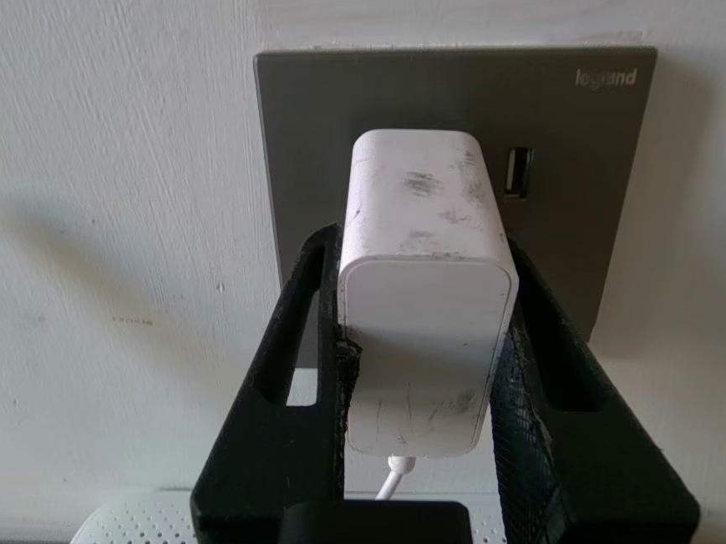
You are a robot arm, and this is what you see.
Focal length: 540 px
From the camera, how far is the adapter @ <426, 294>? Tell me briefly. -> 9.0 cm.
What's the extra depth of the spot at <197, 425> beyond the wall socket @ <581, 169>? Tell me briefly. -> 5.9 cm farther.
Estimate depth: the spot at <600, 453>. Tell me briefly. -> The depth is 7.1 cm.
